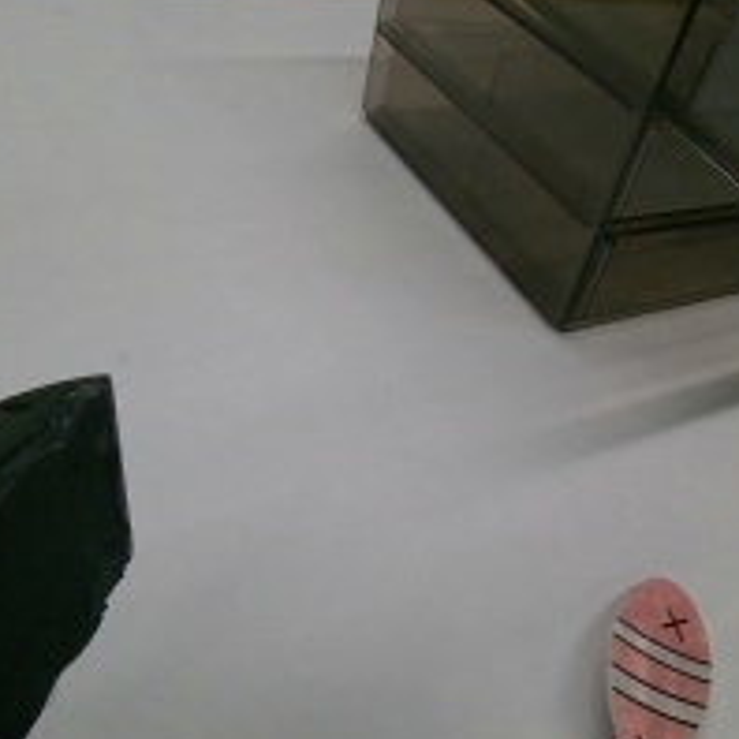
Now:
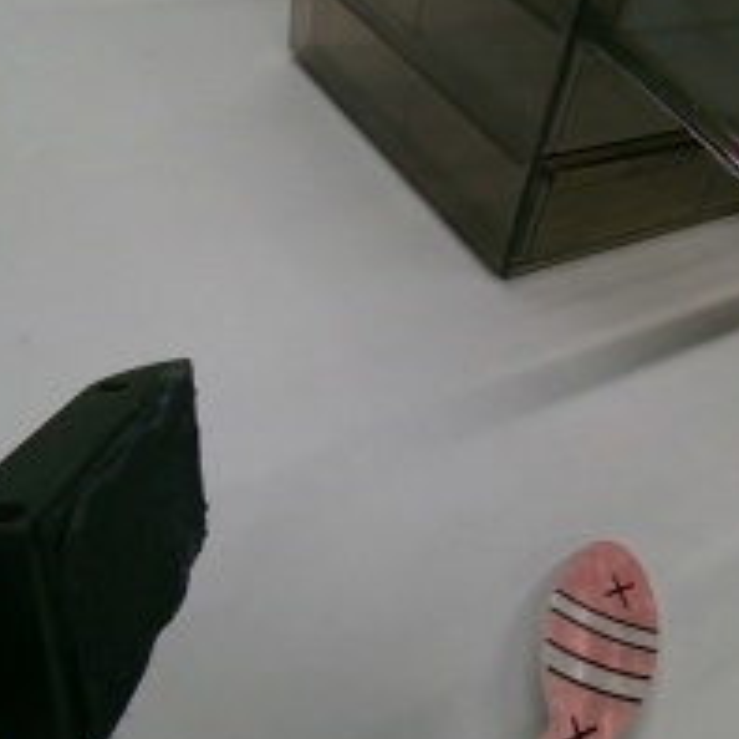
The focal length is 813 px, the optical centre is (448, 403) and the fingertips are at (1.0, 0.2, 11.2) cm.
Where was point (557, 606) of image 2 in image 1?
[619, 633]
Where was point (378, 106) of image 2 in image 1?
[446, 166]
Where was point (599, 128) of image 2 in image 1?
[659, 199]
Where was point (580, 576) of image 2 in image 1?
[638, 608]
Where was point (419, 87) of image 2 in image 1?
[490, 151]
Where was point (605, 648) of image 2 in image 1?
[664, 675]
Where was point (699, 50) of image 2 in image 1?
out of view
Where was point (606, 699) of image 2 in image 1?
[666, 721]
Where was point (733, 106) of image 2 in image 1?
out of view
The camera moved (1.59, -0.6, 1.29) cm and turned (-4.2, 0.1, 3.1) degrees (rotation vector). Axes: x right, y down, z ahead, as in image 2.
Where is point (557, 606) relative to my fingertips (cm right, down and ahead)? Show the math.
Match in image 1: (619, 633)
Lens distortion: small
With the camera's turn undone = (619, 633) rotated by (4.2, -0.1, -3.1) degrees = (625, 560)
Parallax in x = 625 - 557 = 68 px
Pixels from centre = 625 - 448 = 177 px
Depth = (focal length * move right - pixels from centre * move ahead) / parallax = (813 * 1.59 - 177 * 1.29) / 68 = (1292.67 - 228.33) / 68 = 1064.34 / 68 = 15.7 cm
Right of the camera = (x - centre x) * depth / focal length = (557 - 448) * 15.7 / 813 = 2.1 cm
Down from the camera = (y - centre y) * depth / focal length = (606 - 403) * 15.7 / 813 = 3.9 cm
From the fingertips = (right, down, depth) - fingertips = (2.1, 3.9, 15.7) - (1.0, 0.2, 11.2) = (1.1, 3.7, 4.5) cm
Between the fingers? no
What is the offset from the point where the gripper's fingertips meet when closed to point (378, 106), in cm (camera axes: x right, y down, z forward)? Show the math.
Match in image 1: (446, 166)
Lens distortion: small
With the camera's turn undone = (446, 166) rotated by (4.2, -0.1, -3.1) degrees = (430, 100)
Parallax in x = 430 - 378 = 52 px
Pixels from centre = 430 - 448 = -18 px
Depth = (focal length * move right - pixels from centre * move ahead) / parallax = (813 * 1.59 - (-18) * 1.29) / 52 = (1292.67 - (-23.22)) / 52 = 1315.89 / 52 = 25.3 cm
Right of the camera = (x - centre x) * depth / focal length = (378 - 448) * 25.3 / 813 = -2.2 cm
Down from the camera = (y - centre y) * depth / focal length = (106 - 403) * 25.3 / 813 = -9.2 cm
From the fingertips = (right, down, depth) - fingertips = (-2.2, -9.2, 25.3) - (1.0, 0.2, 11.2) = (-3.2, -9.4, 14.1) cm
Between the fingers? no
